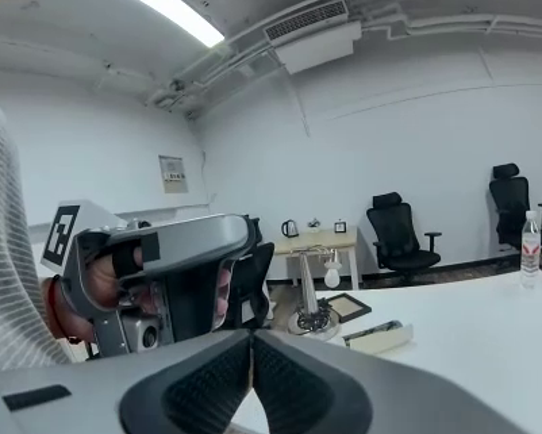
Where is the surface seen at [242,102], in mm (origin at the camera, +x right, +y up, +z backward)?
(-400, 1741, -2883)

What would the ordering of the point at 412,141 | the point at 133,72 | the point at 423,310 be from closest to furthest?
the point at 423,310 → the point at 133,72 → the point at 412,141

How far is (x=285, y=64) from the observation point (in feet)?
7.172

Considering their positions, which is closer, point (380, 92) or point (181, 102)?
point (380, 92)

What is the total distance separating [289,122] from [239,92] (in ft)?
3.221

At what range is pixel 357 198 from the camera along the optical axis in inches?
95.38

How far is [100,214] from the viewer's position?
13.6 cm

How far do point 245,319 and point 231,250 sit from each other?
1.322 meters

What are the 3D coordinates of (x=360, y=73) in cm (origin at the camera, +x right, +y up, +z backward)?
(114.0, 179.8, -223.7)

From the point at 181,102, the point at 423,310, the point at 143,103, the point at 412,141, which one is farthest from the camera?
the point at 181,102

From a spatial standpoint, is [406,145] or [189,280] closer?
[189,280]

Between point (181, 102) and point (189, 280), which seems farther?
point (181, 102)

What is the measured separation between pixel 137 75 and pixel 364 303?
2875 mm

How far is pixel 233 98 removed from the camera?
2.933 m

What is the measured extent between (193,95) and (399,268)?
3329mm

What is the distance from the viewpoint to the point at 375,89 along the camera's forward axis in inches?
86.76

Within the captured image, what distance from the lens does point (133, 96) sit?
2186mm

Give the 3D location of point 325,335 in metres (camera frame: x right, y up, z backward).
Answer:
(0.146, -0.305, -0.477)

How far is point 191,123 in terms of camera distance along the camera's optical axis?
123.95 inches

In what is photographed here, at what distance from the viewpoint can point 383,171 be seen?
2283 millimetres

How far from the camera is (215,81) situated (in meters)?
2.512

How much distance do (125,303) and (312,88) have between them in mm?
3018

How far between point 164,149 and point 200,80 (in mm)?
1061
